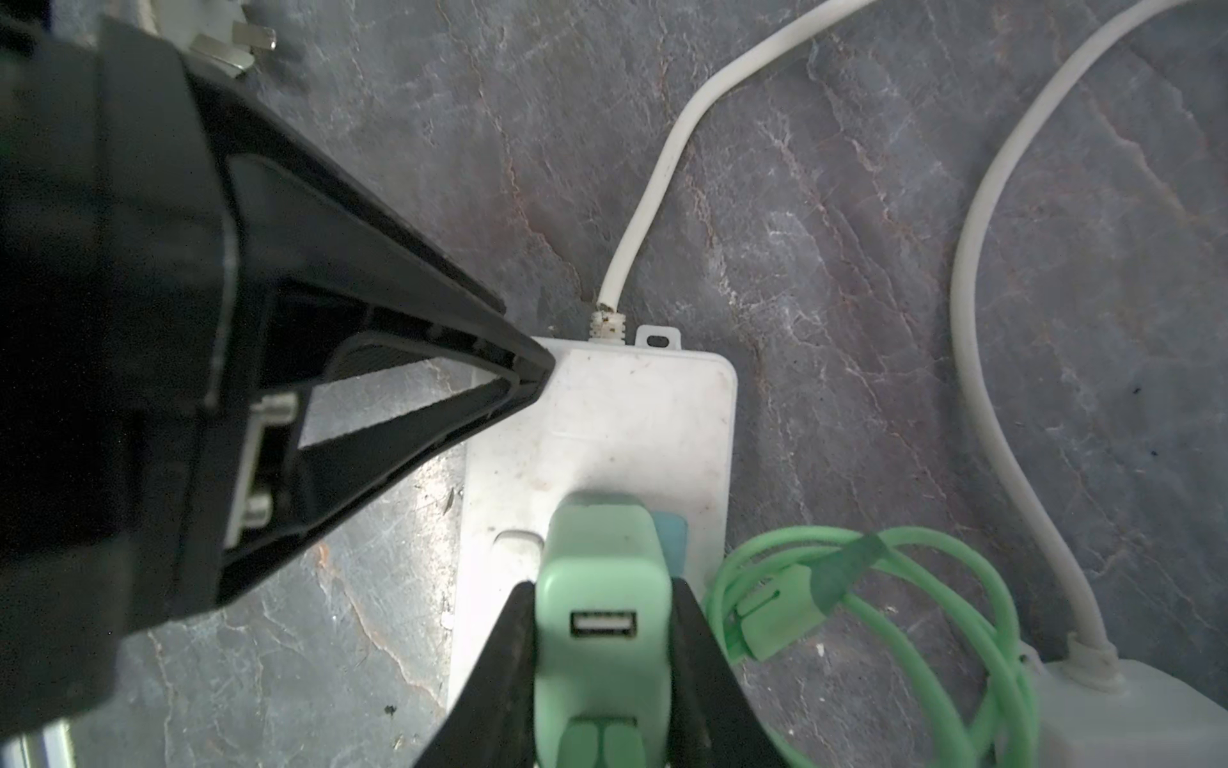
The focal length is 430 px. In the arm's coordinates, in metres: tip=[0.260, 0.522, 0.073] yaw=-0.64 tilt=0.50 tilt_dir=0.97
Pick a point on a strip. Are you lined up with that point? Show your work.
Strip: pixel (638, 411)
Where the gripper would land: (598, 612)
Gap right in the image ≈ 0.010 m
Gap up in the image ≈ 0.040 m
Image right, in the arm's axes = (cos(yaw), sin(yaw)) = (cos(-0.64), sin(-0.64)) = (0.802, -0.597)
Image up, in the arm's axes = (-sin(yaw), cos(yaw)) = (0.597, 0.802)
Move = gap right × image right + gap up × image up = 0.010 × (0.802, -0.597) + 0.040 × (0.597, 0.802) = (0.032, 0.026) m
Goal = tip + move = (0.260, 0.522) + (0.032, 0.026) = (0.292, 0.548) m
Distance to move = √(0.032² + 0.026²) = 0.041 m
Lined up (within 0.02 m)? 0.041 ≥ 0.02, so no
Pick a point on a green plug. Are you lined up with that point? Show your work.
Green plug: pixel (602, 571)
Where the gripper would land: (598, 612)
Gap right in the image ≈ 0.000 m
Gap up in the image ≈ 0.015 m
Image right, in the arm's axes = (cos(yaw), sin(yaw)) = (cos(-0.64), sin(-0.64)) = (0.802, -0.597)
Image up, in the arm's axes = (-sin(yaw), cos(yaw)) = (0.597, 0.802)
Move = gap right × image right + gap up × image up = 0.000 × (0.802, -0.597) + 0.015 × (0.597, 0.802) = (0.009, 0.012) m
Goal = tip + move = (0.260, 0.522) + (0.009, 0.012) = (0.269, 0.534) m
Distance to move = √(0.009² + 0.012²) = 0.015 m
Lined up (within 0.02 m)? 0.015 < 0.02, so yes
